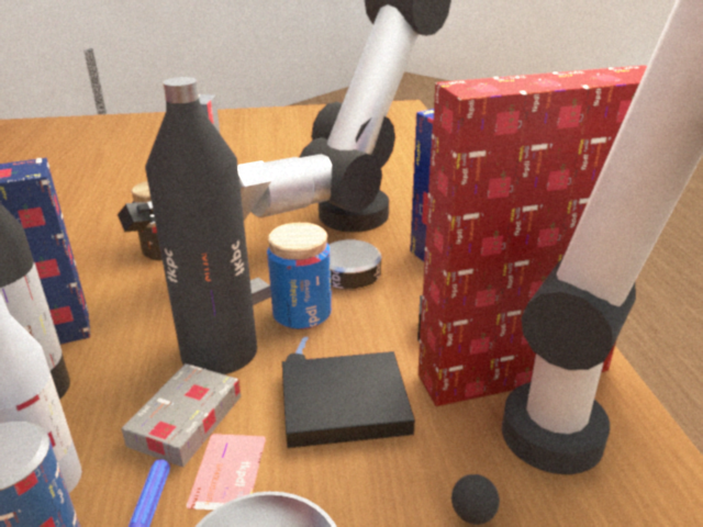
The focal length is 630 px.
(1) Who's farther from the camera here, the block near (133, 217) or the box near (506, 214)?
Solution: the block
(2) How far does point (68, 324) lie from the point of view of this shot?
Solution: 73.0 cm
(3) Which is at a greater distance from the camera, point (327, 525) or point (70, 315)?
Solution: point (70, 315)
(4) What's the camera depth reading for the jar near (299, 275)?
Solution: 71.5 cm
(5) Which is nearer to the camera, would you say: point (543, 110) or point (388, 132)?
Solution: point (543, 110)
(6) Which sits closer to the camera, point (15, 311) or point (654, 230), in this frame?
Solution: point (654, 230)
